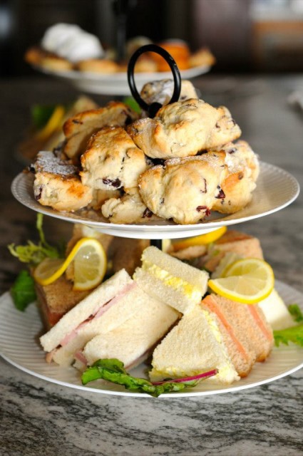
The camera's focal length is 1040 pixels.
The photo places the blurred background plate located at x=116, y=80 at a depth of 52.0in.
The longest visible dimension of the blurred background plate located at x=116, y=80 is 8.8in.
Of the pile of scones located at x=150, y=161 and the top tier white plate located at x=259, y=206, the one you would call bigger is the top tier white plate.
